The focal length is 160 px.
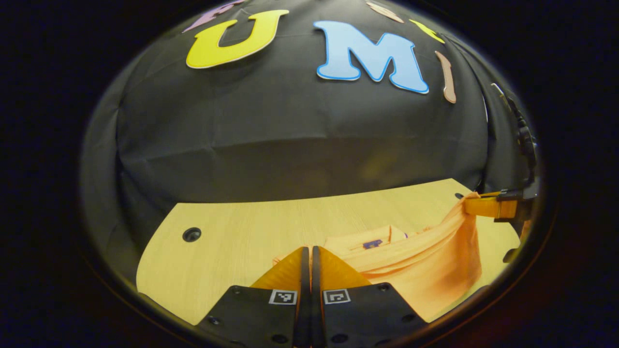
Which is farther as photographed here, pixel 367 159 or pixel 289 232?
pixel 367 159

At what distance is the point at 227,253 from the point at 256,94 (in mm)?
427

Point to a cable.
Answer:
(524,140)

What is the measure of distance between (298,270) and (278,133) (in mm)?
348

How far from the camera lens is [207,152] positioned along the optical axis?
0.36 m

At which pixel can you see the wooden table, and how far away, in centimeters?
(232,247), 26.8 centimeters

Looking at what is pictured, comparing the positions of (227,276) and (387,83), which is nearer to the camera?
(227,276)

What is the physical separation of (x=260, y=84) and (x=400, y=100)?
0.40 metres

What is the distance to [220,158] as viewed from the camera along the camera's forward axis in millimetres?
371

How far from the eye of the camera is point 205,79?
0.896ft

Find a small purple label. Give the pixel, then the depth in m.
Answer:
(372, 243), 0.263 m

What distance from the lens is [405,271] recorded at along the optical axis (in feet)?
0.59

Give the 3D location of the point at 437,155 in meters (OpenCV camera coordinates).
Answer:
(0.477, -0.093, 0.428)

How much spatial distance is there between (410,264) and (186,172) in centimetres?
62.7

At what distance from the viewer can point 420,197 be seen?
0.40 metres

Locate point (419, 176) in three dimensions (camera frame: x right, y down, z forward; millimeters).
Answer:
(405, -5, 472)

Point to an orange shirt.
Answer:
[425,270]

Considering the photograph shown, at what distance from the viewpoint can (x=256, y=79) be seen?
0.31 metres

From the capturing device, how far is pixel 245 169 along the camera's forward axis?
393 millimetres

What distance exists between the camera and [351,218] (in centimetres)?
35.2
